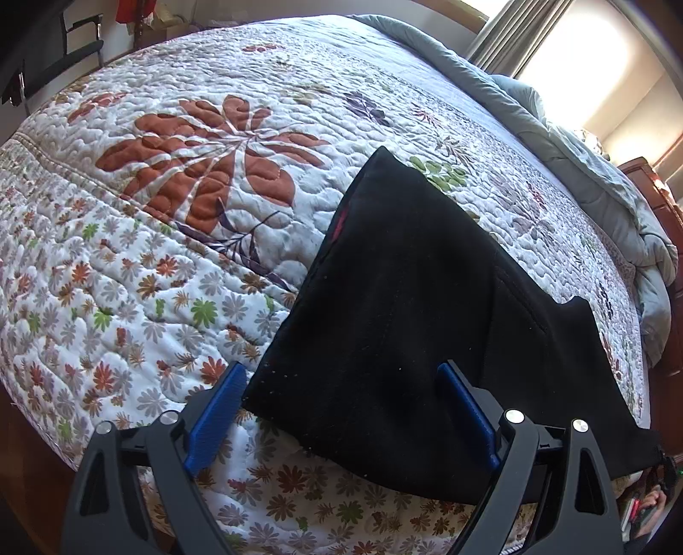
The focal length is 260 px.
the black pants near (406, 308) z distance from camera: 10.6 centimeters
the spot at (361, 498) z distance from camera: 10.1 centimeters
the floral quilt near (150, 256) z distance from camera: 11.5 centimeters
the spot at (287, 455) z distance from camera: 10.1 centimeters
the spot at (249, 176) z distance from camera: 15.5 centimeters
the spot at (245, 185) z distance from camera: 15.1 centimeters
